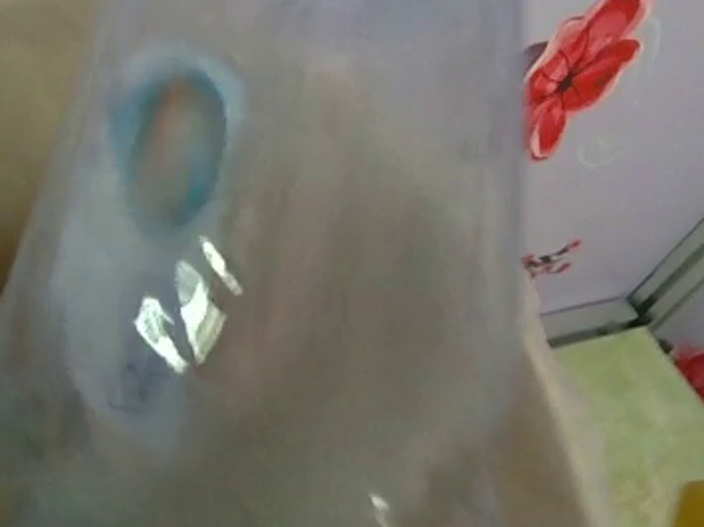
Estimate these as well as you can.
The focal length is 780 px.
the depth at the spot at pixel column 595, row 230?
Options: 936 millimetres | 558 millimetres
558 millimetres

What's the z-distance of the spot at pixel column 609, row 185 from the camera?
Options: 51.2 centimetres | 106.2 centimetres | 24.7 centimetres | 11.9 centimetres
51.2 centimetres

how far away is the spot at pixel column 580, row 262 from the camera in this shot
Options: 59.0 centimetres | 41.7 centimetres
59.0 centimetres

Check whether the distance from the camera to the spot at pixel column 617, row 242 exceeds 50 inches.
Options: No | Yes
No

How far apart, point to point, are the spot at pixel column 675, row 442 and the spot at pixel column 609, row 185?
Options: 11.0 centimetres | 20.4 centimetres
20.4 centimetres

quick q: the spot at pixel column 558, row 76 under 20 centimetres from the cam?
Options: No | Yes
No

